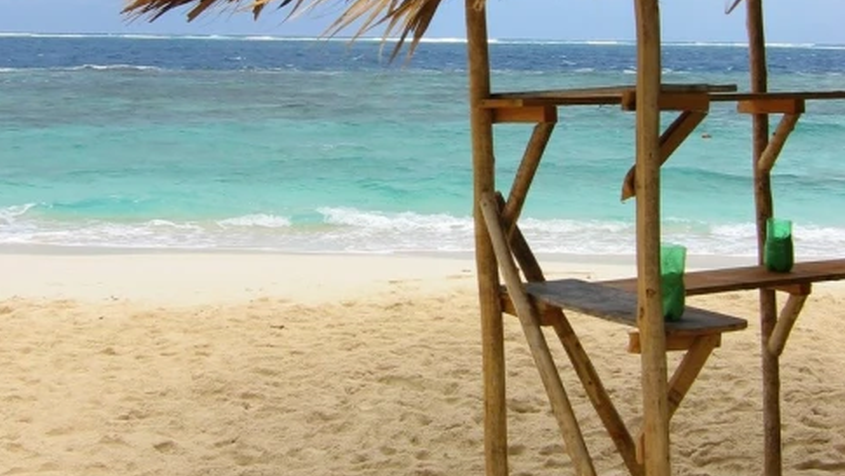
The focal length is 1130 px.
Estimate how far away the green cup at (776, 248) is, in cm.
272.1
